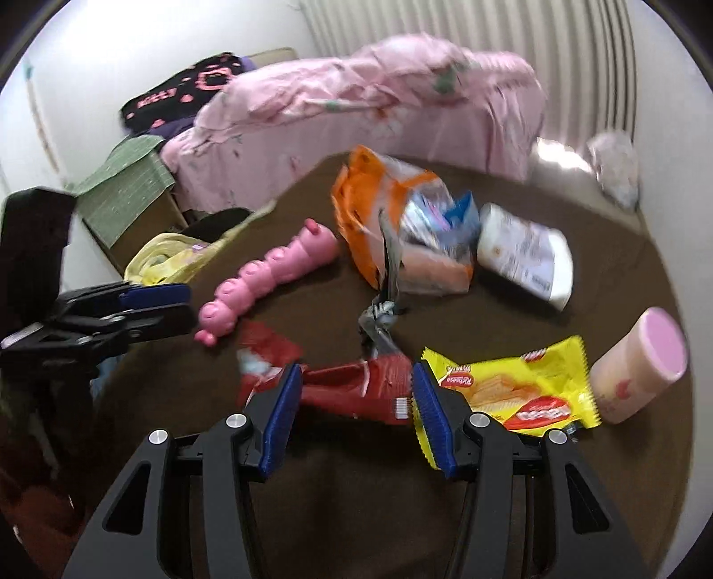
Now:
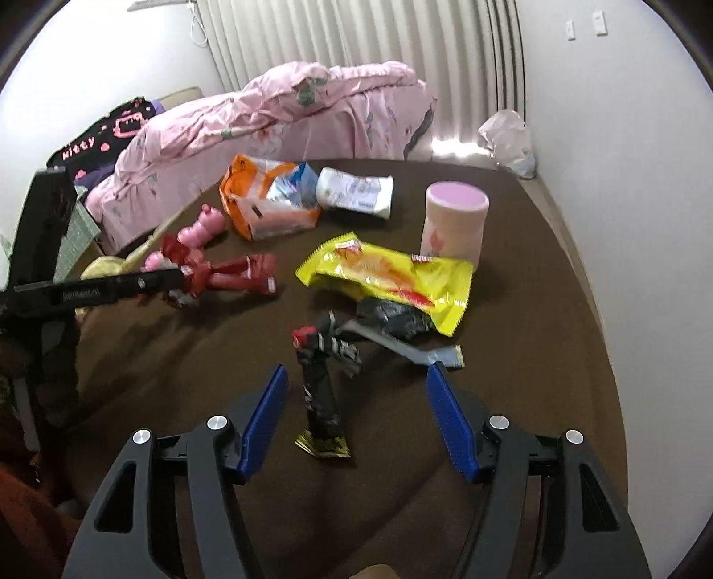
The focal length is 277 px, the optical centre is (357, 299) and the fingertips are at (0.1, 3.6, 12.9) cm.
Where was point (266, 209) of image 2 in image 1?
[406, 255]
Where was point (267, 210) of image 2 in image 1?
[408, 256]
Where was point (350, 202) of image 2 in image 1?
[522, 273]
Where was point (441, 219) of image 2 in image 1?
[642, 373]
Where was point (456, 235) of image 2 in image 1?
[649, 396]
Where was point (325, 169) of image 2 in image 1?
[493, 209]
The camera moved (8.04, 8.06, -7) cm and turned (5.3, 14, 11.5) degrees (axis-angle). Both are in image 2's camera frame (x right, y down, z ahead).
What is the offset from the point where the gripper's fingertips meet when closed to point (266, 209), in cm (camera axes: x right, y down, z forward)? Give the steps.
Same point in image 1: (406, 255)
Lens distortion: too large to triangulate
Depth ≈ 26.5 cm
Right of the camera ≈ -9.4 cm
Down from the camera ≈ -9.2 cm
Offset = (right, down, depth) − fingertips = (-9.4, -9.2, 26.5) − (0.1, 3.6, 12.9) = (-9.5, -12.8, 13.6) cm
Between the fingers? no
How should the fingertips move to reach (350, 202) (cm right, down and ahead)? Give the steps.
Same point in image 1: (522, 273)
Lens distortion: too large to triangulate
Depth ≈ 27.9 cm
Right of the camera ≈ -0.8 cm
Down from the camera ≈ -10.2 cm
Offset = (right, down, depth) − fingertips = (-0.8, -10.2, 27.9) − (0.1, 3.6, 12.9) = (-0.9, -13.8, 15.0) cm
Between the fingers? no
